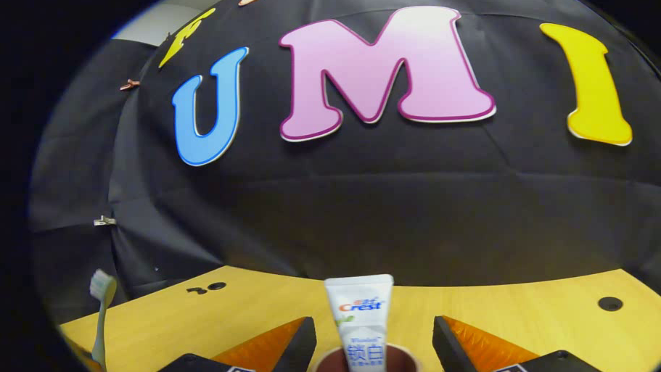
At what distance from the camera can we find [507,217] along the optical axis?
0.941ft

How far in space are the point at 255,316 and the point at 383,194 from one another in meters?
0.333

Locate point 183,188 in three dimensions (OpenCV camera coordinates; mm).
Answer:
(-433, -11, 584)

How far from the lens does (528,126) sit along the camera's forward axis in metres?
0.252

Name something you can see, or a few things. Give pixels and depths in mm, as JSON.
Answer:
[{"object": "white toothpaste tube", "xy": [361, 338], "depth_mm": 127}]

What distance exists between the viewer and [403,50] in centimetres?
31.2

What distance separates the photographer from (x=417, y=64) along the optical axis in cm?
30.8

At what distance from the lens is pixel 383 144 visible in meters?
0.352

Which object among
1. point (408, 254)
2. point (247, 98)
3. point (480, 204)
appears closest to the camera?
point (480, 204)

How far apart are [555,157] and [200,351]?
64.7 cm

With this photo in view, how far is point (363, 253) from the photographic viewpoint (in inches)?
16.36

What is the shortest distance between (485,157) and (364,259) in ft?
0.984

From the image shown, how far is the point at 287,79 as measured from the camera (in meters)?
0.396

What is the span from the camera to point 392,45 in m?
0.318

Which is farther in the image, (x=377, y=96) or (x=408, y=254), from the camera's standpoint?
(x=408, y=254)

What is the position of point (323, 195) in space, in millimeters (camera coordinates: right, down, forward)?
(-12, 19, 415)

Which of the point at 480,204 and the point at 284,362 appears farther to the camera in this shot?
the point at 480,204

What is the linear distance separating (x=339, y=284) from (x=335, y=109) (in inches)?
12.14
